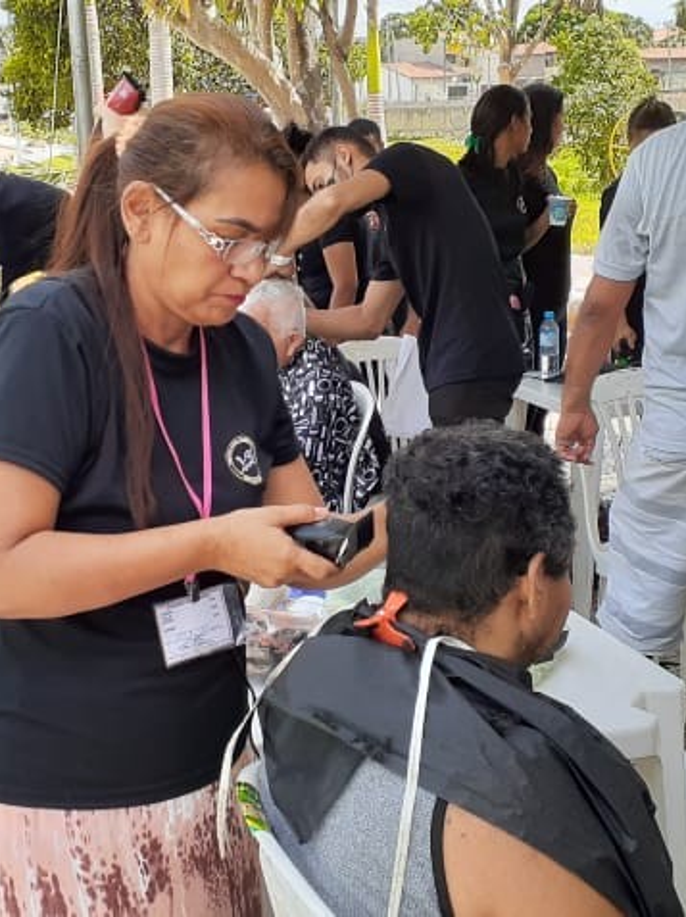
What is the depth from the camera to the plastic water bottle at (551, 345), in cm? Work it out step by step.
Edges: (549, 310), (551, 380)
Actual size across the line of sight ≈ 25.3 cm
Size in the image = √((551 - 549)² + (380 - 310)²) = 70 px
Focal length ≈ 1490 px
Distance from the camera = focal length · actual size / size in the image = 1490 · 25.3 / 70 = 538.5 cm
